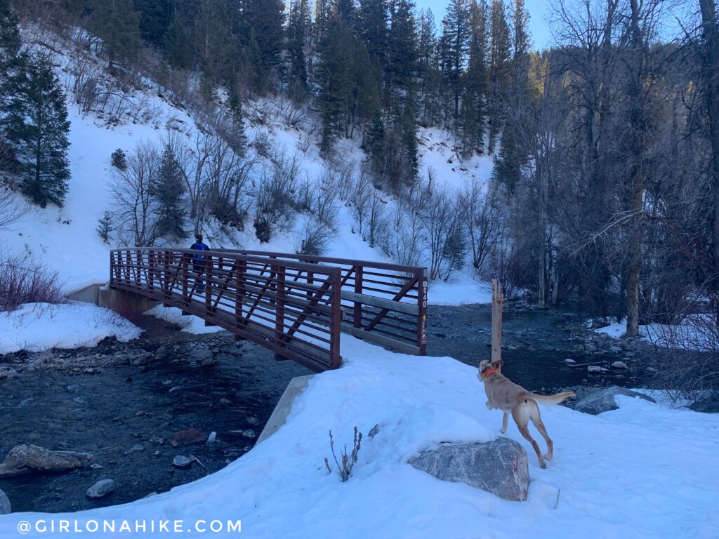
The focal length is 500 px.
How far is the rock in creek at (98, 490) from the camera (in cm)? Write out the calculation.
Edge pixels: (86, 496), (114, 482)
Actual size ≈ 36.0 cm
Apparent size = √((114 − 86)² + (496 − 482)²) = 31 px
Depth = focal length × actual size ÷ apparent size = 500 × 36.0 ÷ 31 = 580.6 cm
